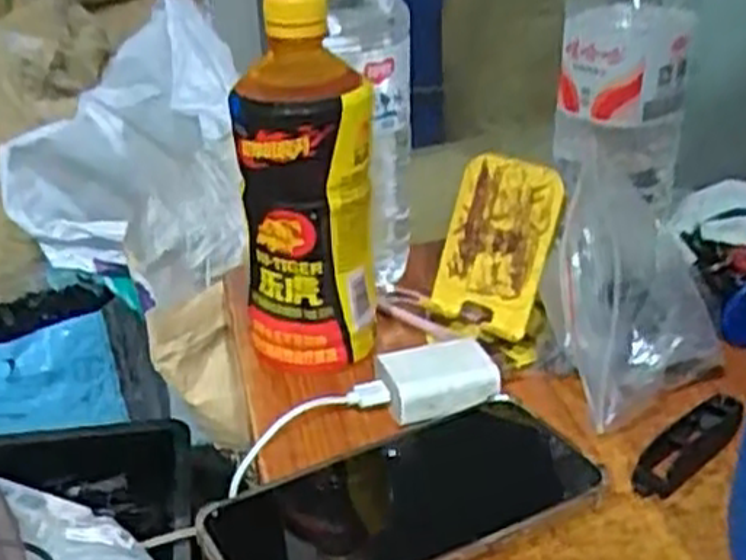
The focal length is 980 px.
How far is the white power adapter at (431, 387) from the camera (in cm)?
49.2
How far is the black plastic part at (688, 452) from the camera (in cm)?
44.6
